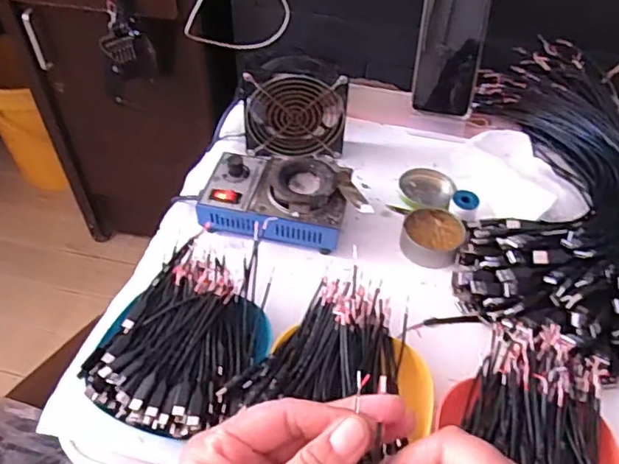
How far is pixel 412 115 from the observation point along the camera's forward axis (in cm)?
74.6

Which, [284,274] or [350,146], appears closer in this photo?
[284,274]

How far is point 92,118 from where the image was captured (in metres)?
1.035

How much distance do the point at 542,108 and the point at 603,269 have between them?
0.927 ft

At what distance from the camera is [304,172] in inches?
23.05

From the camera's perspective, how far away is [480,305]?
522mm

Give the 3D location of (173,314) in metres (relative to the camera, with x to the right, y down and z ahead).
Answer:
(-0.115, 0.070, 0.473)

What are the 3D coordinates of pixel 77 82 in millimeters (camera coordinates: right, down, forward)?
(-407, -264, 978)

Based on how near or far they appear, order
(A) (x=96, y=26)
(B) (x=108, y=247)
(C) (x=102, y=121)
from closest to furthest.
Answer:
(A) (x=96, y=26), (C) (x=102, y=121), (B) (x=108, y=247)

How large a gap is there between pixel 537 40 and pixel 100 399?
25.67 inches

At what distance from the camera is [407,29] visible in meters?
0.754

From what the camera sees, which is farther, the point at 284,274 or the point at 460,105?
the point at 460,105

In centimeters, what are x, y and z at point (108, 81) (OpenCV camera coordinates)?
(-32.0, -24.0, 88.6)

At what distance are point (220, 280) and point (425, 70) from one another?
39.7 centimetres

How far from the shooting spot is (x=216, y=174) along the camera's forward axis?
0.603 metres

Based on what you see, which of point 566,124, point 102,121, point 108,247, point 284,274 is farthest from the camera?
point 108,247

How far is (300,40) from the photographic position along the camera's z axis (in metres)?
0.775

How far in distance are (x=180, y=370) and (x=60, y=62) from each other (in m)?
0.724

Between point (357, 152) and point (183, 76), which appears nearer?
point (357, 152)

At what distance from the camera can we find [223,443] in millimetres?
249

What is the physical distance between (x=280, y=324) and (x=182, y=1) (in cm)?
52.8

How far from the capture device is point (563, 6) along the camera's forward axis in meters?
0.688

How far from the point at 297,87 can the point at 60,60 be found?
1.768 feet
